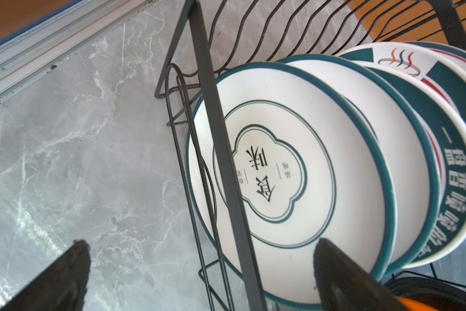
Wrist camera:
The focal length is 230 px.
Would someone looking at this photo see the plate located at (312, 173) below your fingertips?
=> No.
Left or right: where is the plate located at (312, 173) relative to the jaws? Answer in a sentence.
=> Relative to the gripper, the plate located at (312, 173) is on the right.
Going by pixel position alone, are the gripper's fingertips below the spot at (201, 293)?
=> No.
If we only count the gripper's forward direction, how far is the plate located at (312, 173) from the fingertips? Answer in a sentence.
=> Looking down the gripper's axis, the fingertips are behind the plate located at (312, 173) by 0.066 m.
